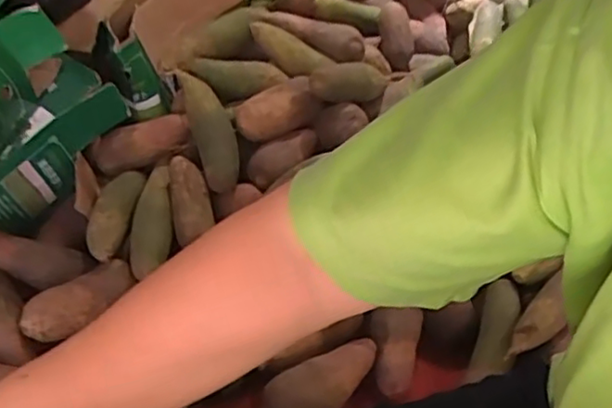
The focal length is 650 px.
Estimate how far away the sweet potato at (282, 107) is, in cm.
97.6
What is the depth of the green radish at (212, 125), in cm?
93.3
